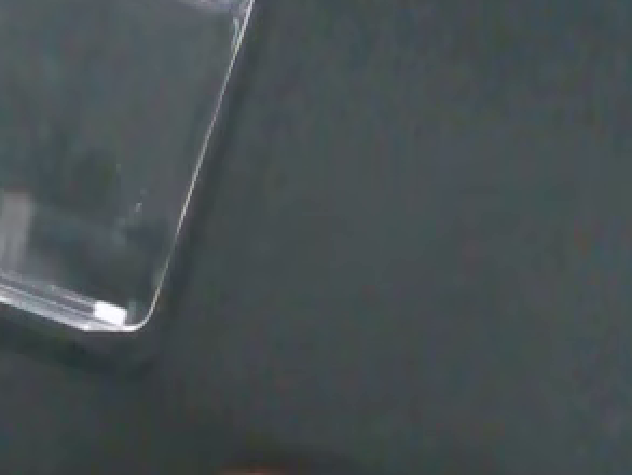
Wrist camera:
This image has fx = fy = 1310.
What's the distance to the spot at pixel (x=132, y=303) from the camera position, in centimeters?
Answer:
29.3cm.
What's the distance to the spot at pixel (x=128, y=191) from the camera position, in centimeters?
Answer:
30.1cm.
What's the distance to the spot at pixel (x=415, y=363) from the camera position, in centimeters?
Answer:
30.9cm.
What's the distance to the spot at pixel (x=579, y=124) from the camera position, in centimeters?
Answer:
34.4cm.
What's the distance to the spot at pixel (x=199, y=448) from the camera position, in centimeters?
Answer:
28.8cm.
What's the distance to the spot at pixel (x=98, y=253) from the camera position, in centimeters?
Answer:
29.4cm.
